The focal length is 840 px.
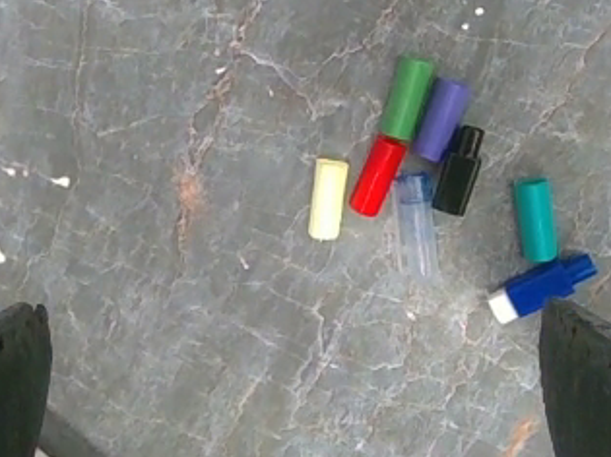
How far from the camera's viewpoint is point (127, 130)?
1.137 feet

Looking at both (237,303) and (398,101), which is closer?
(398,101)

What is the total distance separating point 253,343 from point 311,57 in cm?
12.2

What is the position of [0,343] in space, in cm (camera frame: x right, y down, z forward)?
(-4.5, 1.7, 12.3)

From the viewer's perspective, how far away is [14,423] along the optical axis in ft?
0.425

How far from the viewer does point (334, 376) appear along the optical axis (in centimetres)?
35.3

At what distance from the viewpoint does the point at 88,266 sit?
36.4 cm

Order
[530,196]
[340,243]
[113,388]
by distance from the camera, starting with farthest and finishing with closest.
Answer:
[113,388] > [340,243] > [530,196]

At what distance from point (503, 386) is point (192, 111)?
0.167m

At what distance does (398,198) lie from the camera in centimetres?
32.6

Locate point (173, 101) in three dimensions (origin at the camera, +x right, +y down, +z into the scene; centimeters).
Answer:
(-5.4, -5.2, 34.0)

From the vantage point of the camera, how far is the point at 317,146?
0.332 m

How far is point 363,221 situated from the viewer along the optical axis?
1.101ft

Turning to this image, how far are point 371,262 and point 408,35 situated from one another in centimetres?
9.0

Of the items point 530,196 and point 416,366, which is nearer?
point 530,196

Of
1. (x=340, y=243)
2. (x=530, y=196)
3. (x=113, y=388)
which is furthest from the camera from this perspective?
(x=113, y=388)

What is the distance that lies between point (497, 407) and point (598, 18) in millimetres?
157

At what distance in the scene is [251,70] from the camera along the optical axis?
0.331 metres

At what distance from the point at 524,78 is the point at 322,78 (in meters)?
0.076

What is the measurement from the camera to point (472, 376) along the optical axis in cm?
34.1

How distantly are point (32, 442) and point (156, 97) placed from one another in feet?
0.734

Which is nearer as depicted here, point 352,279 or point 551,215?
point 551,215

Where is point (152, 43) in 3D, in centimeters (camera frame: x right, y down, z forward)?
(-6.2, -7.5, 33.6)
